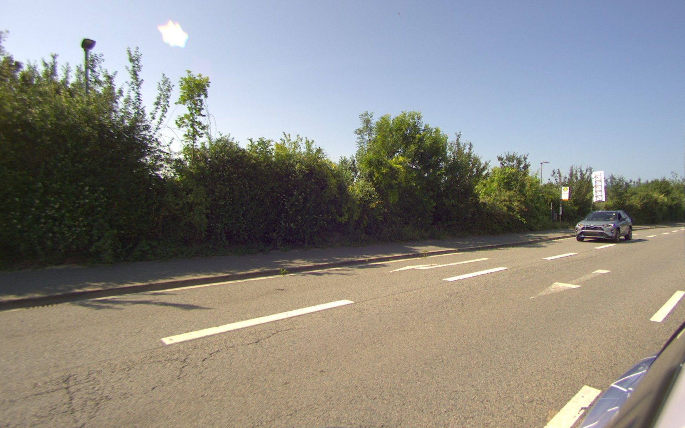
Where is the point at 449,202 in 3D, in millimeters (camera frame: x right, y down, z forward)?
(5798, -374, 18454)

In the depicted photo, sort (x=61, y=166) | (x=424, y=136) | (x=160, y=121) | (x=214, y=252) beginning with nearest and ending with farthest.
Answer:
(x=61, y=166), (x=160, y=121), (x=214, y=252), (x=424, y=136)

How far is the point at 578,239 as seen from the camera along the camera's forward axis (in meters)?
20.0

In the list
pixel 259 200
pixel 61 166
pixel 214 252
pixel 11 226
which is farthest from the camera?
pixel 259 200

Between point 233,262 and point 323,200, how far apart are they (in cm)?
435

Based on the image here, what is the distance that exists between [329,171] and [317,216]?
161cm

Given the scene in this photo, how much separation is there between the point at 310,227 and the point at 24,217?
7583 millimetres

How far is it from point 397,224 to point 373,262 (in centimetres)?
544

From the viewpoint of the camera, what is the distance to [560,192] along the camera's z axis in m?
31.5

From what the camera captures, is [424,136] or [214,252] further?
[424,136]

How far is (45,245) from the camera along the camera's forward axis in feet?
26.1

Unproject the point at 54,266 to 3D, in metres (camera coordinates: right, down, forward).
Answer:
(-6.27, 1.21, 7.84)

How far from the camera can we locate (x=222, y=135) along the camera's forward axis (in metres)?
10.8

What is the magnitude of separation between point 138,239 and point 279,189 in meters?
4.30

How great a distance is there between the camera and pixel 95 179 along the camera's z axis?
8406mm

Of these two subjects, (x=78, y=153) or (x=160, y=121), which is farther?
(x=160, y=121)

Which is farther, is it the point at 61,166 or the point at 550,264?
the point at 550,264

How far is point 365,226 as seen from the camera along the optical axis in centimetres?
1523

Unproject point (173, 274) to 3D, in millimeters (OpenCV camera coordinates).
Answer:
(-3621, 1364, 7809)

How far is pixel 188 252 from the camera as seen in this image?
981 centimetres

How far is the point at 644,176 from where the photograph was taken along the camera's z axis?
46822 mm

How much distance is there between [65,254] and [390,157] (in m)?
11.8

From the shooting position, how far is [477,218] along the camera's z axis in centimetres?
2038
